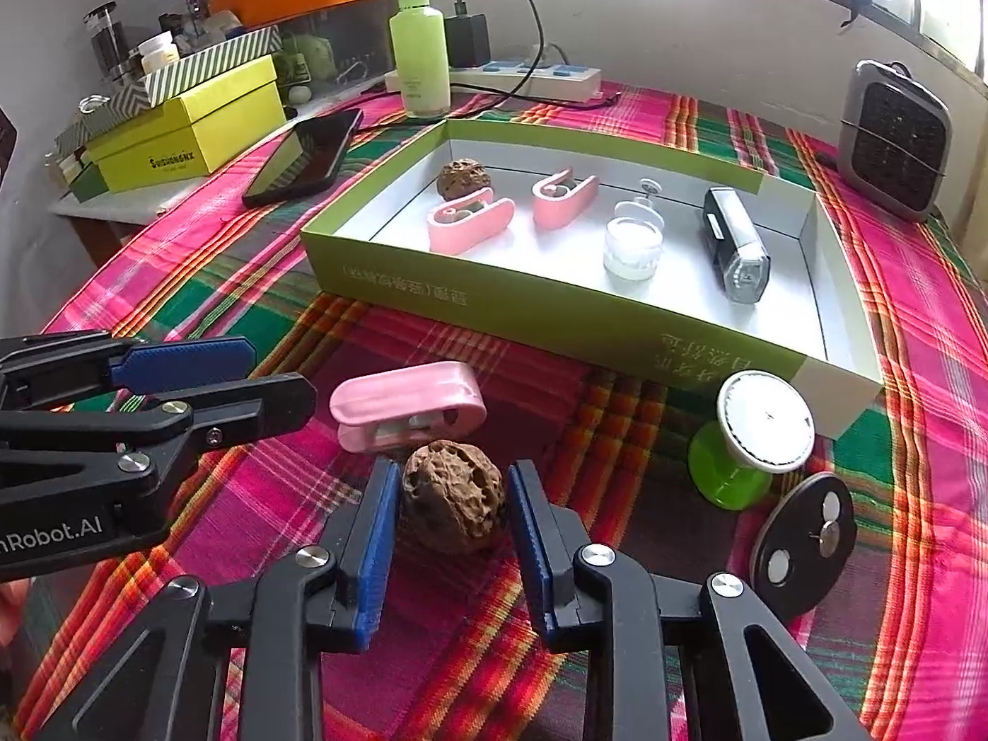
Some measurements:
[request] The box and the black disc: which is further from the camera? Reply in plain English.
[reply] Of the box and the black disc, the more remote from the camera is the box.
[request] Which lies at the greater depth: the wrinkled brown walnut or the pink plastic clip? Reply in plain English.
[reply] Ranking the wrinkled brown walnut and the pink plastic clip by depth, the farther comes out as the pink plastic clip.
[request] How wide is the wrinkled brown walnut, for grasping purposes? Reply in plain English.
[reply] For the wrinkled brown walnut, the width is 0.026 m.
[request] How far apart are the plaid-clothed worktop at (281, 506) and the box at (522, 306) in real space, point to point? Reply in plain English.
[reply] The straight-line distance between the plaid-clothed worktop and the box is 0.109 m.
